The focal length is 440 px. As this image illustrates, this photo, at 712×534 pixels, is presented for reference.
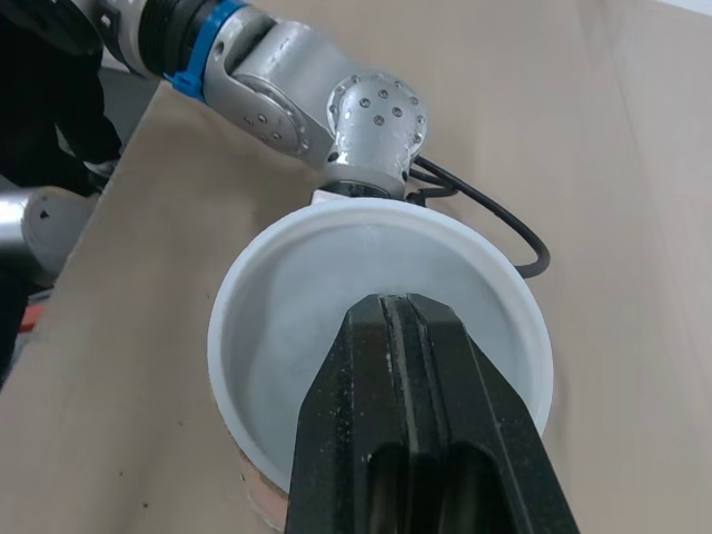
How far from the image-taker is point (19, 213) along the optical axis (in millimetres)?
284

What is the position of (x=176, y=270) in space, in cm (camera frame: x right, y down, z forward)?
(-10.0, 0.1, 23.7)

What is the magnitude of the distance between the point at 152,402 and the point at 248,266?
0.151m

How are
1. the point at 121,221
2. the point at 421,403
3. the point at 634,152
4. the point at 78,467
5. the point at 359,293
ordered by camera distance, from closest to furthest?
the point at 421,403, the point at 359,293, the point at 78,467, the point at 121,221, the point at 634,152

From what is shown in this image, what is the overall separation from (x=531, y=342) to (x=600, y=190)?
0.280m

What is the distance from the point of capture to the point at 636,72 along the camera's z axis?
40.1cm

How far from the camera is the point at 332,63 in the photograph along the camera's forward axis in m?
0.218

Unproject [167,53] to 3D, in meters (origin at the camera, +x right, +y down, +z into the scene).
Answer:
(-0.096, -0.108, 0.217)

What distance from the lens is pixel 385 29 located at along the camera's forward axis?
363mm

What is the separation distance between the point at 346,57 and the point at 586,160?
213mm

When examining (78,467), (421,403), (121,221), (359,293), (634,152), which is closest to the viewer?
(421,403)

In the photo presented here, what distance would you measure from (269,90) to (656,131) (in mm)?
336

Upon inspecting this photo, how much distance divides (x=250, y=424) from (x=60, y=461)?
0.157 metres

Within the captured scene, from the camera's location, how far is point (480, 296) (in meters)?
0.096

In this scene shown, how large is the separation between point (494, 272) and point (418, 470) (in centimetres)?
5.1

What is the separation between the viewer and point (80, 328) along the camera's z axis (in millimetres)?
215

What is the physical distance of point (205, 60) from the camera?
212mm

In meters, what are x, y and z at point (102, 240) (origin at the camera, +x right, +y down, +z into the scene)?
(-0.143, -0.015, 0.241)

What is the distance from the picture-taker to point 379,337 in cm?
7.0

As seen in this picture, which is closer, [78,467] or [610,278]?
[78,467]

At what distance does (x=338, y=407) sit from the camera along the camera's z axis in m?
0.061

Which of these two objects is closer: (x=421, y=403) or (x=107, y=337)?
(x=421, y=403)

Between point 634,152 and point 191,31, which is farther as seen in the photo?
point 634,152
